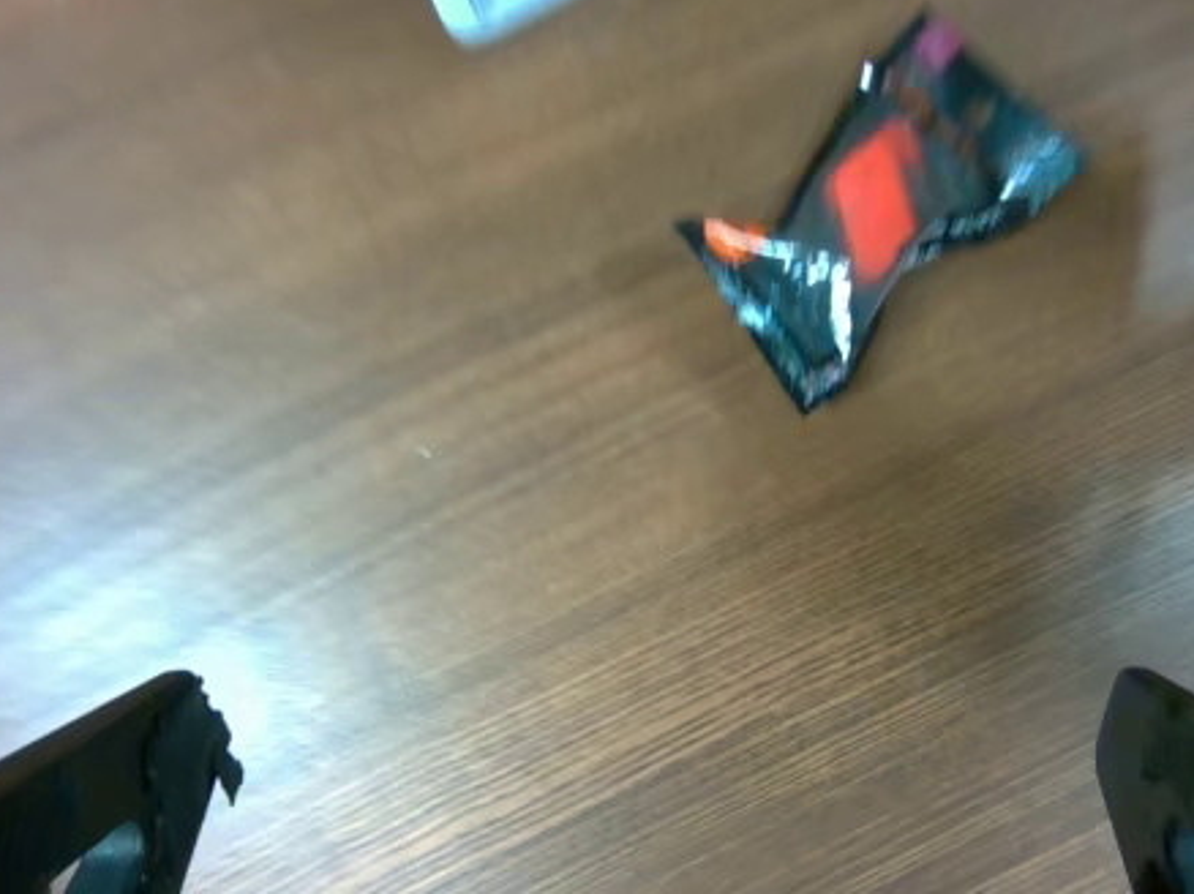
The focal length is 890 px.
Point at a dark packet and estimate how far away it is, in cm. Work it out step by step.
Position in the image: (941, 167)
Endpoints: (742, 323), (1009, 90)
Apparent span = √((1009 - 742)² + (323 - 90)²) = 354 px
True span ≈ 13.1 cm
Depth = focal length × true span / apparent span = 890 × 13.1 / 354 = 32.9 cm
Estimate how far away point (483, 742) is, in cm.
29.4
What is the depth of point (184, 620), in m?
0.30
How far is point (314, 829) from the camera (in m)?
0.29
